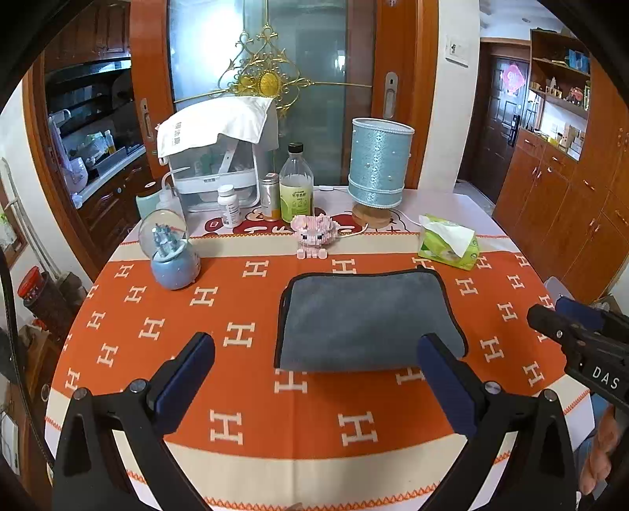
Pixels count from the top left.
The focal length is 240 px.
3D dist the white covered box seen at <216, 157> to the orange table cloth seen at <197, 315>: 15.7 inches.
distance between the spot at pixel <220, 193> and the blue lamp seen at <379, 165>: 14.1 inches.
spatial distance the green tissue pack seen at <450, 242> to the grey towel seen at <366, 318>: 9.4 inches.
the blue snow globe seen at <173, 252> to the pink brick pig seen at <315, 232> straight line: 10.6 inches.
the pink brick pig seen at <315, 232> range from camera: 17.9 inches.
distance from camera to the green tissue pack seen at <450, 242>: 16.7 inches.
range to the spot at pixel <472, 147>: 95.8 inches.
estimated depth of the spot at pixel <220, 193>: 20.1 inches.
